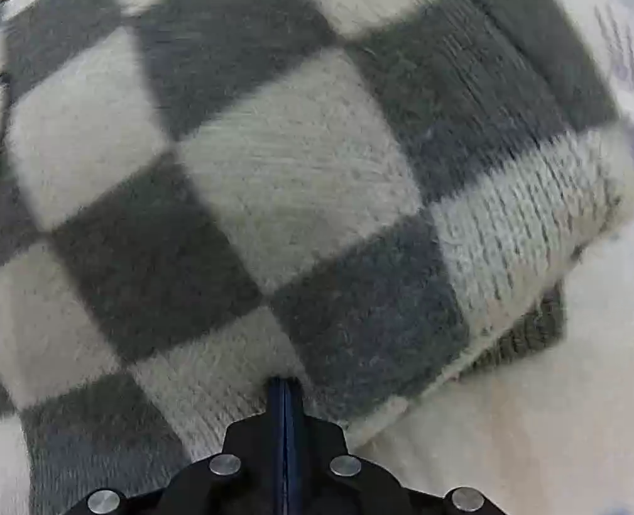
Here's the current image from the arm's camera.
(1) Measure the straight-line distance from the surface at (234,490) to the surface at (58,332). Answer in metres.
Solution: The distance is about 0.075 m.
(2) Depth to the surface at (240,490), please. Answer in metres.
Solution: 0.067 m.
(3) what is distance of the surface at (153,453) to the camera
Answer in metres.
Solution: The depth is 0.098 m.
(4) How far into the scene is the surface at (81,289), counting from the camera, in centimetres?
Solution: Approximately 9.8 cm.
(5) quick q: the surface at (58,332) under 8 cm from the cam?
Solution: no
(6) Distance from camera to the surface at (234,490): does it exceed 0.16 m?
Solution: no
